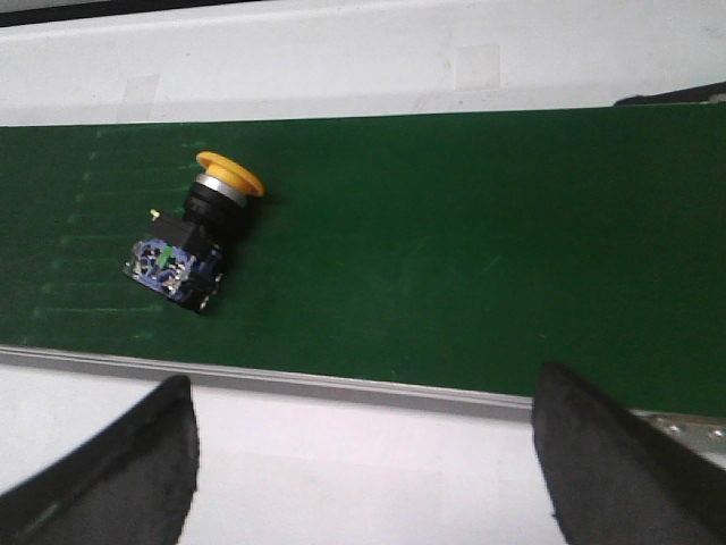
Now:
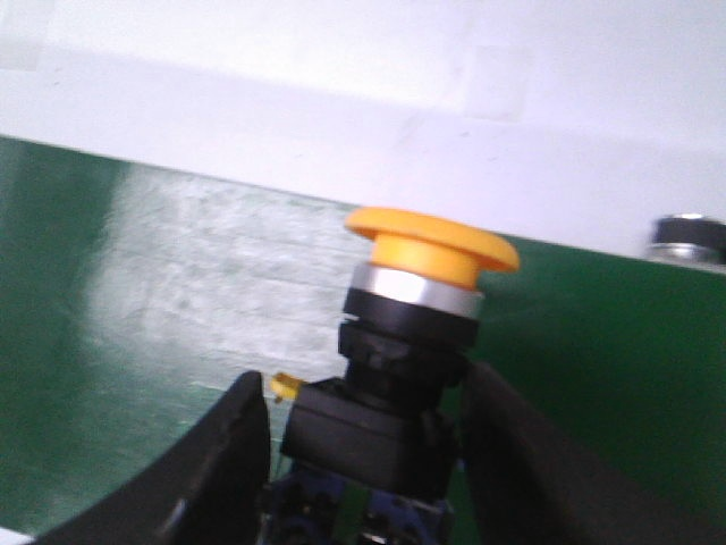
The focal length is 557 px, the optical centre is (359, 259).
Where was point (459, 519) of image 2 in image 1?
on the gripper
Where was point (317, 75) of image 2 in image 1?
[347, 87]
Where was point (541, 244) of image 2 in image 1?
[512, 115]
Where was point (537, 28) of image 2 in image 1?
[500, 30]
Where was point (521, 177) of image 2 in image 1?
hidden
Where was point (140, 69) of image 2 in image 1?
[222, 105]
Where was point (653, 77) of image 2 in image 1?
[591, 43]
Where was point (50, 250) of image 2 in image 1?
[176, 187]
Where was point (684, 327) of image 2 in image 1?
[621, 144]
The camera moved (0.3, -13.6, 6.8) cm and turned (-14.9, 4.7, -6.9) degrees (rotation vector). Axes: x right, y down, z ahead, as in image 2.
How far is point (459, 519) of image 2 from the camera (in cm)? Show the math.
Match in image 1: it moves with the camera, so can't triangulate
Estimated depth ≈ 7.3 cm
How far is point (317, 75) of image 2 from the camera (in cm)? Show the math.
Match in image 1: (347, 87)
Lens distortion: small
With the camera's turn undone = (347, 87) rotated by (14.9, -4.7, 6.9) degrees = (330, -94)
Shift in y = -94 − 75 = -169 px
Pixels from centre = -94 − 259 = -353 px
Depth = (focal length × move down − pixels from centre × move ahead) / shift = (557 × (-13.6) − (-353) × 6.8) / (-169) = (-7575.2 − (-2400.4)) / (-169) = -5174.8 / (-169) = 30.6 cm
